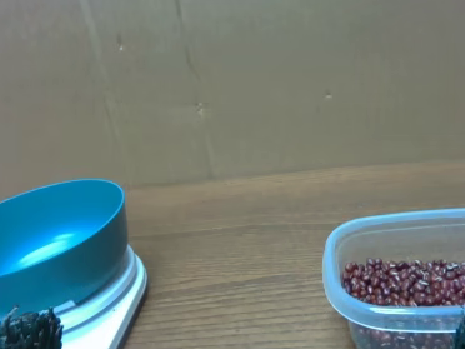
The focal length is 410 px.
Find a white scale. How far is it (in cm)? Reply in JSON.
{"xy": [96, 319], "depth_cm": 35.2}
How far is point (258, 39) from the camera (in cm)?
56.2
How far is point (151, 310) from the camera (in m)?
0.39
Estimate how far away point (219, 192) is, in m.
0.61
